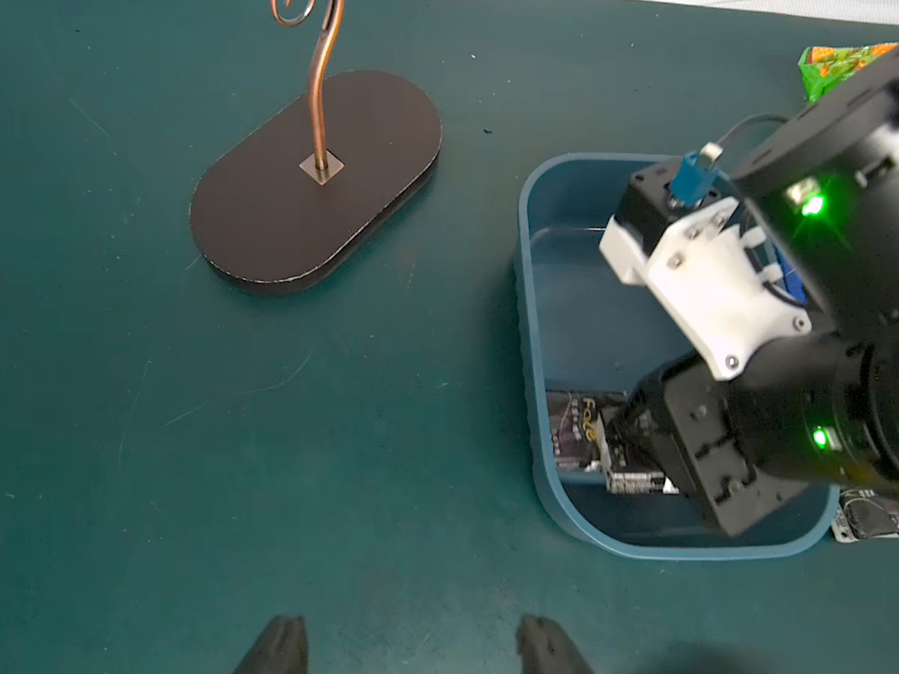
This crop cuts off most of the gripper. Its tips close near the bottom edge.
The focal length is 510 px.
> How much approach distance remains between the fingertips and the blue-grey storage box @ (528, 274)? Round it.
23 cm
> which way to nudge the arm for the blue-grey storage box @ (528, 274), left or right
right
